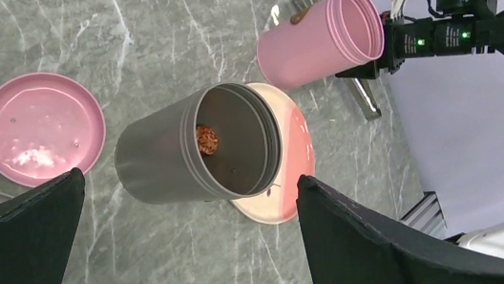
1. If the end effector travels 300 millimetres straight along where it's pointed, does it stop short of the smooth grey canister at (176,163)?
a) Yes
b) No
b
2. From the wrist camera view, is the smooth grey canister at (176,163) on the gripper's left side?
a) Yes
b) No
a
